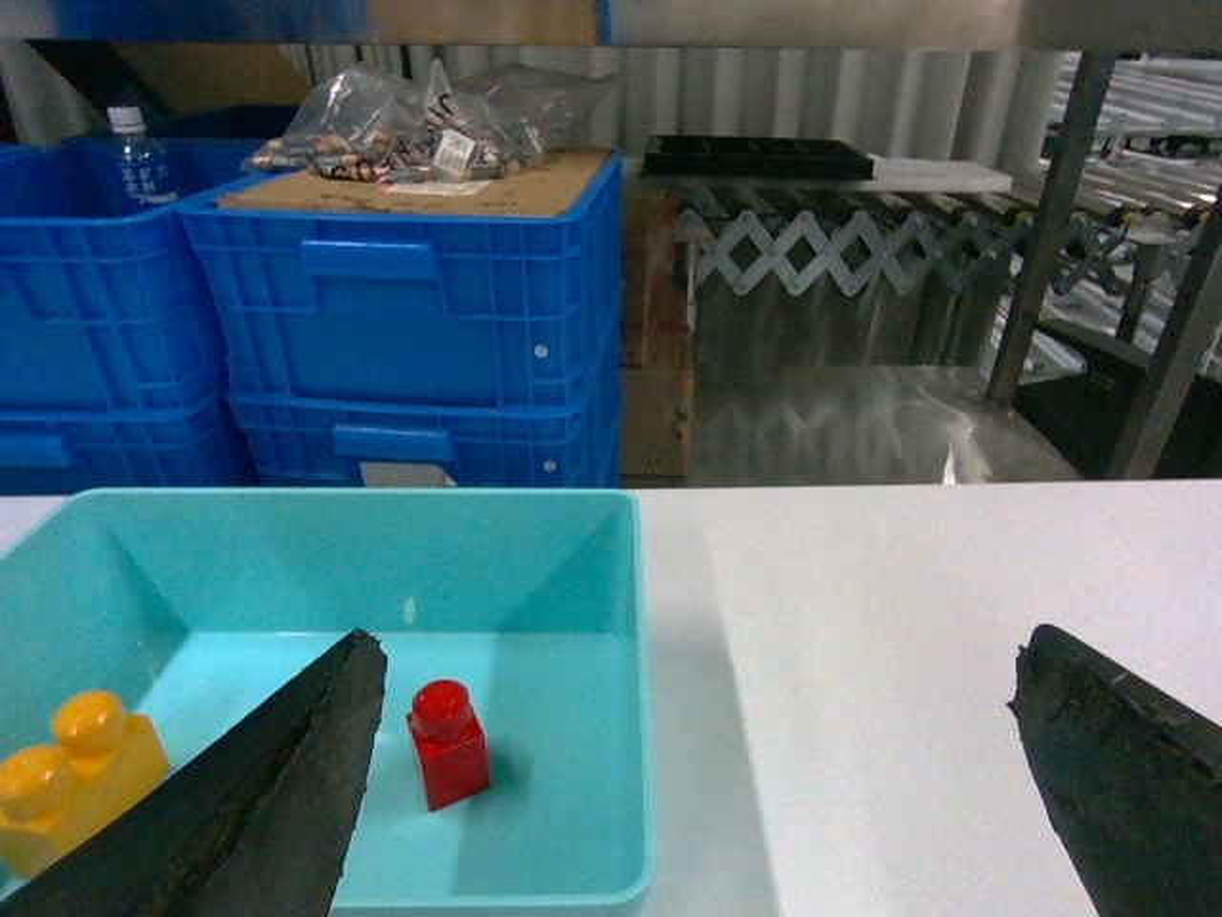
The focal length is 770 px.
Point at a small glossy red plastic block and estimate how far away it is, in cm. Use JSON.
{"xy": [447, 734], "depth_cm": 35.3}
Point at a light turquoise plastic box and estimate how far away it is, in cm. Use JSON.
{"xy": [184, 600], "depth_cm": 46.3}
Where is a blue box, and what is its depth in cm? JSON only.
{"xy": [392, 310], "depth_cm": 61.7}
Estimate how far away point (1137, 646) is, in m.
0.49
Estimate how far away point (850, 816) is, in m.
0.37
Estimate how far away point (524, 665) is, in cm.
45.1
